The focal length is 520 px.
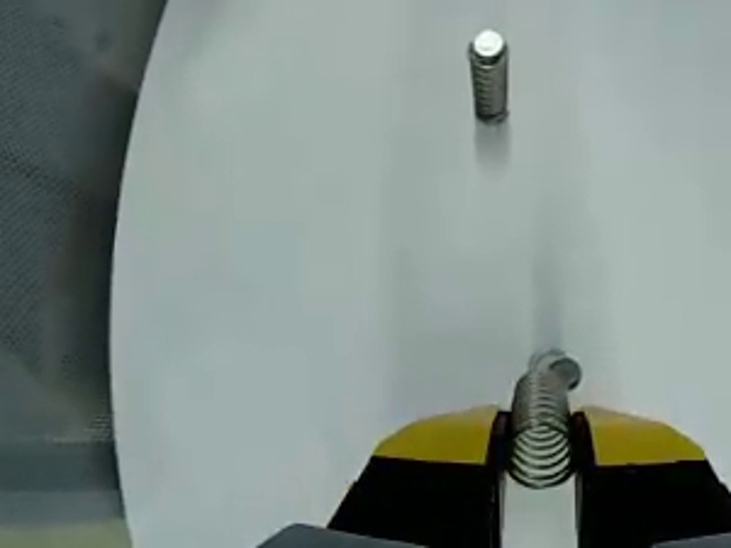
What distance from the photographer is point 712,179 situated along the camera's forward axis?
19.4 centimetres

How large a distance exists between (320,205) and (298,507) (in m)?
0.142

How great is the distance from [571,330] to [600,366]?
2.0 cm

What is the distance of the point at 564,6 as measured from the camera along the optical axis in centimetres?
22.7

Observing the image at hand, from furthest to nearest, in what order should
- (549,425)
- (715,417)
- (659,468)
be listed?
1. (715,417)
2. (549,425)
3. (659,468)

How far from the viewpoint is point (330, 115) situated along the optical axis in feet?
0.819

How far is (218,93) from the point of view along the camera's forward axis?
271 millimetres

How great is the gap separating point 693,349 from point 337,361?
0.511ft

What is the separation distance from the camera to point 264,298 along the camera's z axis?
243 millimetres

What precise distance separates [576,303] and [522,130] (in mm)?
83

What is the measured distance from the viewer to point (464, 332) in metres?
0.217

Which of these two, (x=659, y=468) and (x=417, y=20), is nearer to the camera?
(x=659, y=468)

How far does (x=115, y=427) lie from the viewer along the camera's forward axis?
0.259 meters

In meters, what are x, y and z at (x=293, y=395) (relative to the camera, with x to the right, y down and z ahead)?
(-0.035, 0.056, 0.233)

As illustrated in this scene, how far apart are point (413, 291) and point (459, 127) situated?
0.079 metres

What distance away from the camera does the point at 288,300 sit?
9.44 inches

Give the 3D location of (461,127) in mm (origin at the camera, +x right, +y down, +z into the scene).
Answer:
(44, -68, 230)

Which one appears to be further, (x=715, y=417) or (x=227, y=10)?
(x=227, y=10)

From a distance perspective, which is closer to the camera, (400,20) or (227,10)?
(400,20)

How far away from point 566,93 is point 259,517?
0.831 ft

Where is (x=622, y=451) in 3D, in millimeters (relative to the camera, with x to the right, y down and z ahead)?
(46, 36, 85)

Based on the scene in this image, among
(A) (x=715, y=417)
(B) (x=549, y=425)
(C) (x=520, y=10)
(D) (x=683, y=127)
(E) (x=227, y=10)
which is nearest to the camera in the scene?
(B) (x=549, y=425)

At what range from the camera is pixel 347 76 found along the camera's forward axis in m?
0.251
